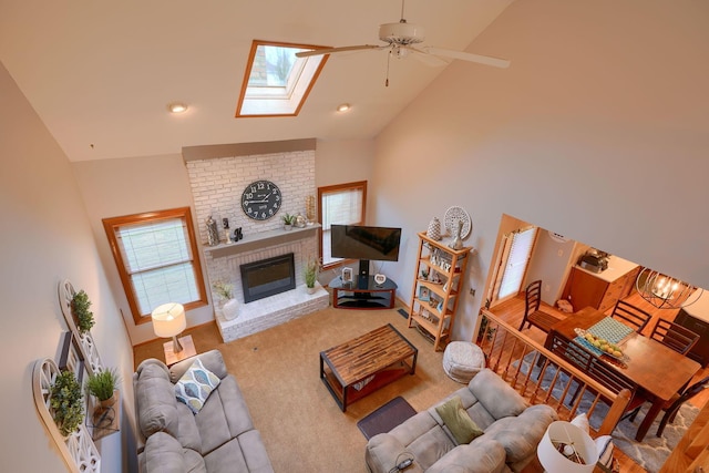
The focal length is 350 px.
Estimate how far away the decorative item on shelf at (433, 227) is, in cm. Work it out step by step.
Edges: (434, 217), (436, 241)
Real size: about 36.2 cm
Size in the image = sqrt((436 - 434)^2 + (241 - 217)^2) = 24 px
Distance from the camera = focal length * real size / size in the image = 350 * 36.2 / 24 = 527.9 cm
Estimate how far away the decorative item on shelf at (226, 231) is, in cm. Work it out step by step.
Edges: (225, 217), (228, 243)
Real size: about 40.3 cm
Size in the image = sqrt((228 - 225)^2 + (243 - 217)^2) = 26 px
Distance from the camera = focal length * real size / size in the image = 350 * 40.3 / 26 = 542.5 cm
